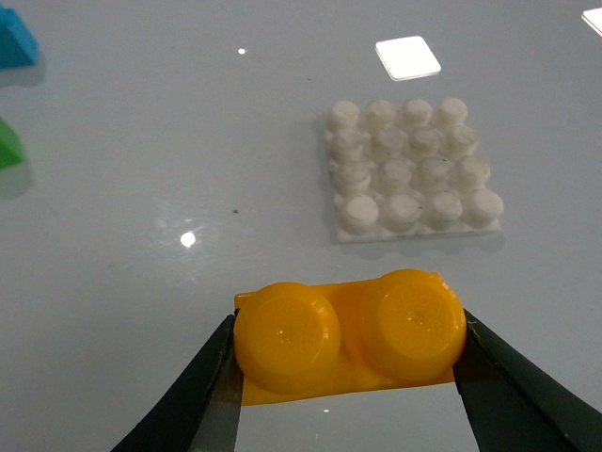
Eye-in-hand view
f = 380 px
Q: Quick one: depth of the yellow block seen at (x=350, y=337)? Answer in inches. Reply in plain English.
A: Depth: 3.7 inches.
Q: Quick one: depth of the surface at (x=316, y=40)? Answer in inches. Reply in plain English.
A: Depth: 15.8 inches.
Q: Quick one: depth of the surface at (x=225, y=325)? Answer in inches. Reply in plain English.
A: Depth: 3.6 inches.
